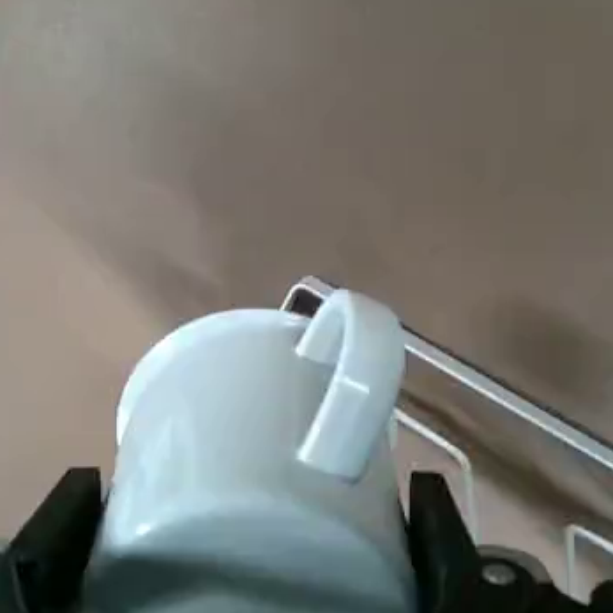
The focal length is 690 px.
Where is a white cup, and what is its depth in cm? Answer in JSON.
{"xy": [249, 562], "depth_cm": 12.1}
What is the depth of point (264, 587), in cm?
12.3
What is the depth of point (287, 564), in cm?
12.1
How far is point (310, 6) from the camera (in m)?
0.263
